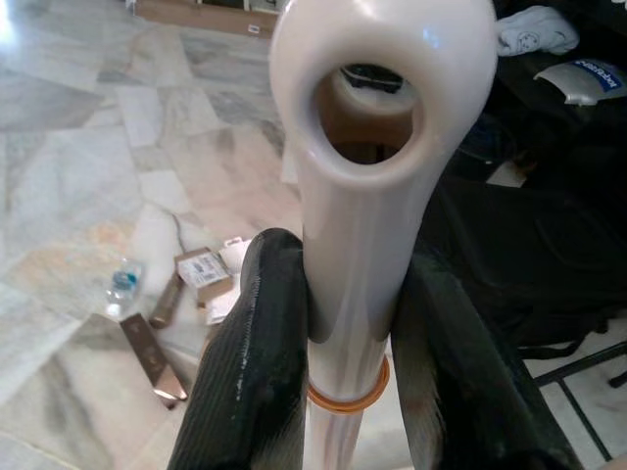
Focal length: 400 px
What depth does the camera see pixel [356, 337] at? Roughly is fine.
86 millimetres

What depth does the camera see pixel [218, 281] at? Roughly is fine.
893 millimetres

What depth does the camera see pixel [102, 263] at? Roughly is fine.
947 millimetres

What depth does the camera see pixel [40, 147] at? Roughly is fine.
1144 millimetres

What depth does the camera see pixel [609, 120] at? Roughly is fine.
998 millimetres

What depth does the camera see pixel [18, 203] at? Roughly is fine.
1007 millimetres

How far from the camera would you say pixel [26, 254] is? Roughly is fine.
925 millimetres

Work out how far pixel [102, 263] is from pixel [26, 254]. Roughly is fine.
167 millimetres

